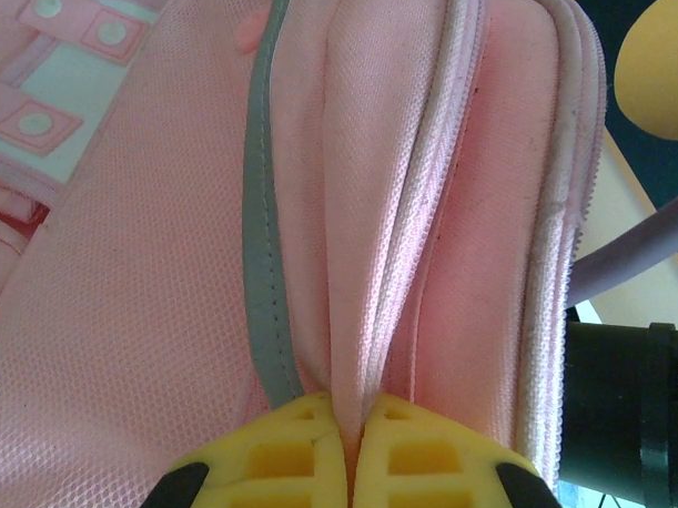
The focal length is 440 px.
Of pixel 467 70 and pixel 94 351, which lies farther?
pixel 94 351

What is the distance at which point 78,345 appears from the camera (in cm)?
12.8

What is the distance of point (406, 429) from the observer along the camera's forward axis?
0.243 feet

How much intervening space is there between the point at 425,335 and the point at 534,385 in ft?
0.08

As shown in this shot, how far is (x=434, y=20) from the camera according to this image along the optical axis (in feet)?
0.33

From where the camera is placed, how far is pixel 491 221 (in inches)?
3.96

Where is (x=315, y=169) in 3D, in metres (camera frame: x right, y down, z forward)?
(-0.006, -0.020, 0.105)

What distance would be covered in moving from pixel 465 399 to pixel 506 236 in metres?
0.04

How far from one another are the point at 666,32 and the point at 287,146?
2.060 feet

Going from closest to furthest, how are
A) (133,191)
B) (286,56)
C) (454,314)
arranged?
(454,314)
(286,56)
(133,191)

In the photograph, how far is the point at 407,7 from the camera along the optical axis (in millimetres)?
102

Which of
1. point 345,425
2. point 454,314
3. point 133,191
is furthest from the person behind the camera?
point 133,191

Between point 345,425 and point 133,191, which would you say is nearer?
point 345,425

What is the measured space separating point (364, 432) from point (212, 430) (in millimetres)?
57

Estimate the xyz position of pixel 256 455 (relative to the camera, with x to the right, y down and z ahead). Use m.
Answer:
(-0.013, 0.032, 0.070)

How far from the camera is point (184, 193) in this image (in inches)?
5.55

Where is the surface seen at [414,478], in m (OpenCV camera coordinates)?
(0.011, 0.031, 0.061)

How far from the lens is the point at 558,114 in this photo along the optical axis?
0.10 meters

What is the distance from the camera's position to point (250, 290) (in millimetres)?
108

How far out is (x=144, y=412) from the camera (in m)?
0.12

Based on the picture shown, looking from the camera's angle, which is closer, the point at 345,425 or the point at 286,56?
the point at 345,425

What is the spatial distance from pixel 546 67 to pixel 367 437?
0.10 meters

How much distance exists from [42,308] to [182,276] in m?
0.05
